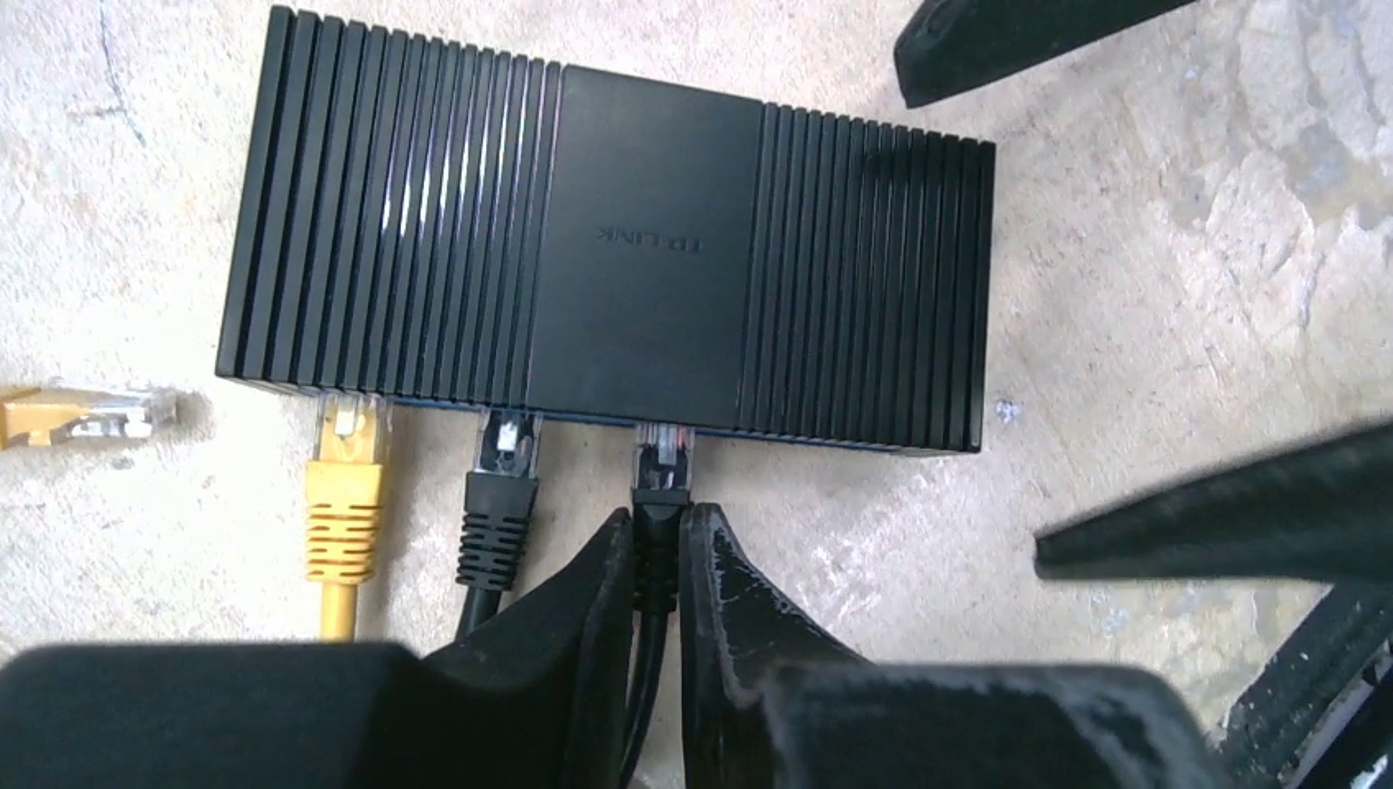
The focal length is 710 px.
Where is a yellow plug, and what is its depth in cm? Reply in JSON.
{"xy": [345, 469], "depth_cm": 12.8}
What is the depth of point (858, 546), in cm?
16.2
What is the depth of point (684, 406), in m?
0.132
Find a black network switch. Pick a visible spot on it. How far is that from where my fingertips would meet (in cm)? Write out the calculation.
Where the fingertips would meet: pixel (669, 516), depth ≈ 14.8 cm
Black network switch: pixel (554, 239), depth ≈ 12.9 cm
Ahead = object depth − fingertip depth = 12.9 − 14.8 = -1.9 cm
Right of the fingertips ≈ -2.0 cm
Down from the fingertips ≈ -5.4 cm
Straight-line distance = √(ahead² + right² + down²) = √((-1.9)² + (-2.0)² + (-5.4)²) = 6.1 cm
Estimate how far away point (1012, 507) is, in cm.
17.1
